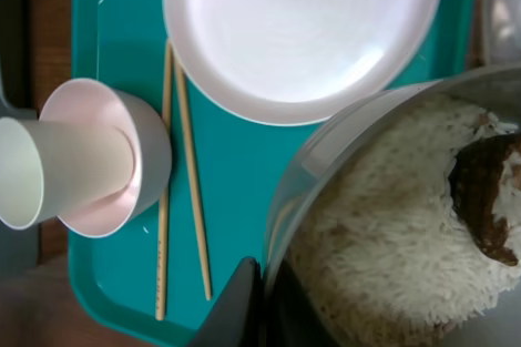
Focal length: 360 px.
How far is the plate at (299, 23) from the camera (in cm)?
24.9
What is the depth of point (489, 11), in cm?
21.0
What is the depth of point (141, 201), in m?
0.256
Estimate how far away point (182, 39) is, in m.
0.271
